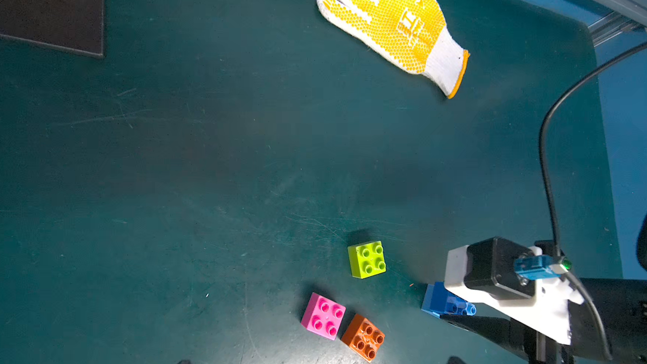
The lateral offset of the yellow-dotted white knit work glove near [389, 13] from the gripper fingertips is 80 millimeters right.
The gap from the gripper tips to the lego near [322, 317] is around 146 millimeters.
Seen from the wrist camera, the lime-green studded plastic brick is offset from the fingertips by 47 millimeters right.
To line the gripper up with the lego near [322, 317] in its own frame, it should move 1 millimeter right and 102 millimeters down.
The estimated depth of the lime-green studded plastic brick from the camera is 257 millimeters.
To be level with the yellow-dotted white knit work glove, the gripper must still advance 293 millimeters.
